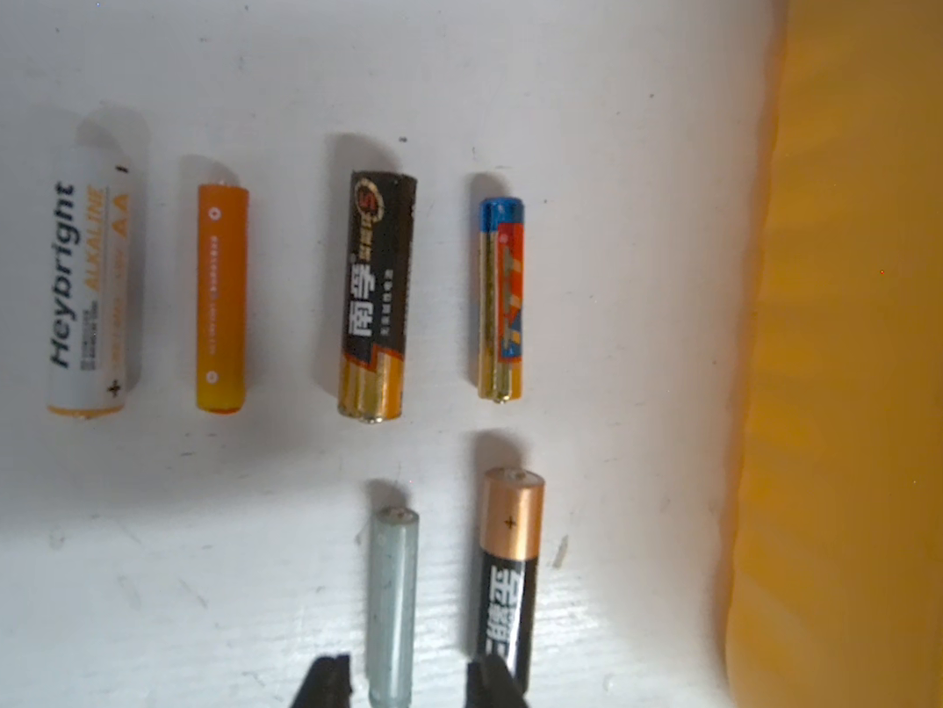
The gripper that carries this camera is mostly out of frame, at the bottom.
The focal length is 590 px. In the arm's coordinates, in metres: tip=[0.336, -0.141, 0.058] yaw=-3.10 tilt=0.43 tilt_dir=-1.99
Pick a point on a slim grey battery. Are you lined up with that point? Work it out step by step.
Slim grey battery: at (394, 543)
Going straight down, the gripper lands at: (380, 570)
Error right in the picture ≈ 0.003 m
Error up in the picture ≈ 0.006 m
Picture right, in the arm's axes = (cos(yaw), sin(yaw)) = (cos(-3.10), sin(-3.10)) = (-0.999, -0.042)
Picture up, in the arm's axes = (-sin(yaw), cos(yaw)) = (0.042, -0.999)
Move = error right * picture right + error up * picture up = 0.003 * (-0.999, -0.042) + 0.006 * (0.042, -0.999) = (-0.003, -0.006) m
New position = tip + move = (0.336, -0.141) + (-0.003, -0.006) = (0.333, -0.147) m
Distance to move = sqrt((-0.003)^2 + (-0.006)^2) = 0.007 m
Lined up (within 0.02 m)? 0.007 < 0.02, so yes
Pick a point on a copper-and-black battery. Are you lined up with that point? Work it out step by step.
Copper-and-black battery: at (511, 506)
Going straight down, the gripper lands at: (380, 570)
Error right in the picture ≈ 0.029 m
Error up in the picture ≈ 0.014 m
Picture right, in the arm's axes = (cos(yaw), sin(yaw)) = (cos(-3.10), sin(-3.10)) = (-0.999, -0.042)
Picture up, in the arm's axes = (-sin(yaw), cos(yaw)) = (0.042, -0.999)
Move = error right * picture right + error up * picture up = 0.029 * (-0.999, -0.042) + 0.014 * (0.042, -0.999) = (-0.028, -0.015) m
New position = tip + move = (0.336, -0.141) + (-0.028, -0.015) = (0.308, -0.156) m
Distance to move = sqrt((-0.028)^2 + (-0.015)^2) = 0.032 m
Lined up (within 0.02 m)? 0.032 >= 0.02, so no
